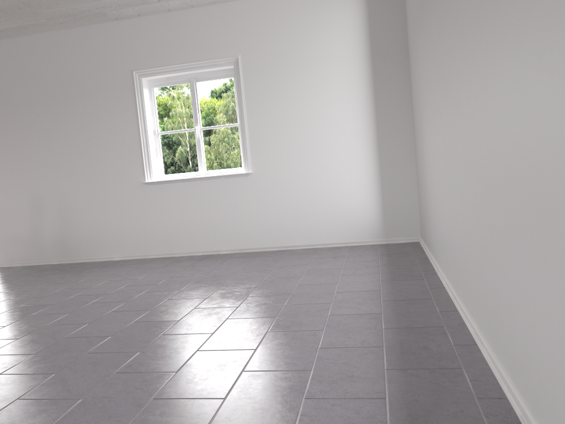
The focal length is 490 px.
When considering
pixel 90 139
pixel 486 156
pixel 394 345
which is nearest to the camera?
pixel 486 156

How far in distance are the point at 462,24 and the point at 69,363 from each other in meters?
2.41

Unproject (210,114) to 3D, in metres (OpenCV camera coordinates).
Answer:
(-0.81, -1.10, 5.47)

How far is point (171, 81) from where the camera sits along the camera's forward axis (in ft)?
18.0

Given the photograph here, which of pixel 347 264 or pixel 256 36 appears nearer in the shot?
pixel 347 264

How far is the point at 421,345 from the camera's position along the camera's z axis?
223 centimetres

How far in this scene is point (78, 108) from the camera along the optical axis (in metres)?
5.53

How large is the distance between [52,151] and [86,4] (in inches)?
65.8

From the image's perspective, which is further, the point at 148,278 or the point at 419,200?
the point at 419,200

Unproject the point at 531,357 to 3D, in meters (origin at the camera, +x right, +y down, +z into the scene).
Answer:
(0.73, 0.43, 1.44)

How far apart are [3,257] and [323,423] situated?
554 cm

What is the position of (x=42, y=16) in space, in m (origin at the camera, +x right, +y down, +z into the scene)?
(-2.61, -2.13, 5.32)

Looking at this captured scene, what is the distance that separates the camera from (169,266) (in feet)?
16.1

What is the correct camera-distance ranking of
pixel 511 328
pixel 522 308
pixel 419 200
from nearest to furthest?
pixel 522 308 < pixel 511 328 < pixel 419 200

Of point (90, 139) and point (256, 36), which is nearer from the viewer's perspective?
point (256, 36)

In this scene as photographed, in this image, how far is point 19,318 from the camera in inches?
134

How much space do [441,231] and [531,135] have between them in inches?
82.8

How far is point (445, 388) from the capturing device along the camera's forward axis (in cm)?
180

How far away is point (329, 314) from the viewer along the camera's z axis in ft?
9.23

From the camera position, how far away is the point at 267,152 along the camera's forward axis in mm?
5187

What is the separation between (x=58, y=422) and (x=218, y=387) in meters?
0.60

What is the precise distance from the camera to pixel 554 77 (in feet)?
3.59

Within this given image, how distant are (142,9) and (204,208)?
7.27ft
